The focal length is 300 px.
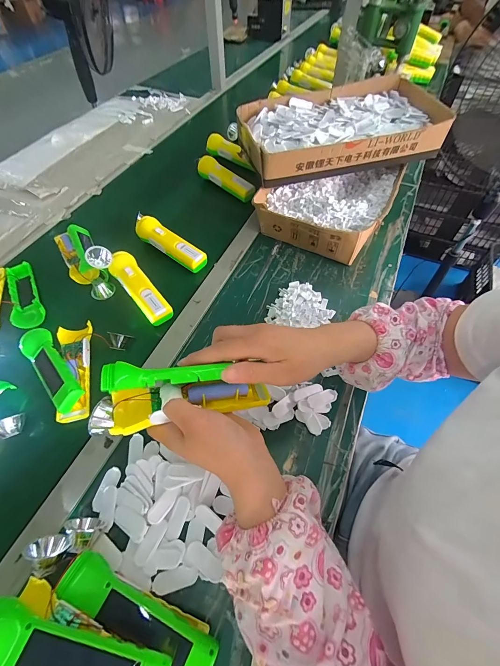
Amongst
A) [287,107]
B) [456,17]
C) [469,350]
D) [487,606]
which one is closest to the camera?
[487,606]

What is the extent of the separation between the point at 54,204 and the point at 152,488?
707 millimetres

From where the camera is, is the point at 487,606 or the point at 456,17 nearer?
the point at 487,606

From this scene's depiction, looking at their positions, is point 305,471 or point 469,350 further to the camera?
point 305,471

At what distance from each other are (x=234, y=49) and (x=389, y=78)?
4.057 ft

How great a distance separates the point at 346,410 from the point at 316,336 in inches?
6.94

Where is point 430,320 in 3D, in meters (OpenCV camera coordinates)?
(0.230, -0.016, 0.379)

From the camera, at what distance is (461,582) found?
0.646ft

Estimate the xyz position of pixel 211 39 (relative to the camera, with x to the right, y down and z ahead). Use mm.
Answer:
(-129, -979, 993)

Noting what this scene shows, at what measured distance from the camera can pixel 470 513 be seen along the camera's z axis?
213 millimetres

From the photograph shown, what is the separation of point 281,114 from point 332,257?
1.195ft

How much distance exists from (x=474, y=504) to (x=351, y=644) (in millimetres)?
147

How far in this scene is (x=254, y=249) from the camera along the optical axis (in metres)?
0.63

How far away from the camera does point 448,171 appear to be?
1.32 metres

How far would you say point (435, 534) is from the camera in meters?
0.23

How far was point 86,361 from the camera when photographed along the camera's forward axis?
1.523 ft

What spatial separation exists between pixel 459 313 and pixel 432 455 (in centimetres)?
21.9

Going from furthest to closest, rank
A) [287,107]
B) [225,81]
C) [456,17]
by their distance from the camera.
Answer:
[456,17] > [225,81] > [287,107]

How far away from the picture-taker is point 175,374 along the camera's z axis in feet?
0.93

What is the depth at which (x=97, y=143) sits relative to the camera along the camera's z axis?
886 mm

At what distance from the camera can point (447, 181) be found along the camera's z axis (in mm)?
1349

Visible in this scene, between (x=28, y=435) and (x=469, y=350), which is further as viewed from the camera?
(x=28, y=435)

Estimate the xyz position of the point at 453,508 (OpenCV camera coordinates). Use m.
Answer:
(0.155, 0.133, 0.226)
